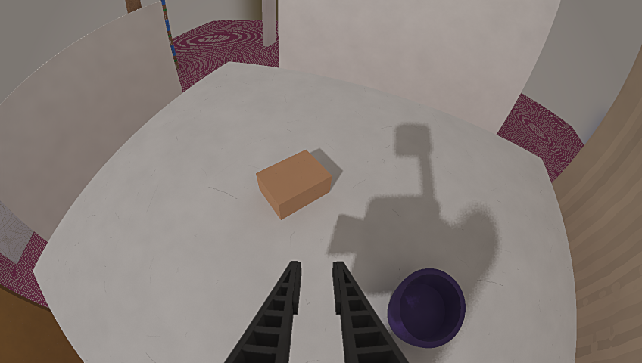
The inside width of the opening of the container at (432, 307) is 0.05m.
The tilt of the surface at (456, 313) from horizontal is 84 deg.
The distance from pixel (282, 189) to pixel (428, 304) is 0.16m.
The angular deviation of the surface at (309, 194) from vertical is 0 deg.
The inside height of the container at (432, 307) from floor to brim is 0.02m.
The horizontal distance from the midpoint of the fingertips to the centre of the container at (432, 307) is 0.09m.
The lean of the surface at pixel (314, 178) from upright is 90 deg.
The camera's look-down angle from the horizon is 51 deg.
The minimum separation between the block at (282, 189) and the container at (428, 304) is 0.11m.
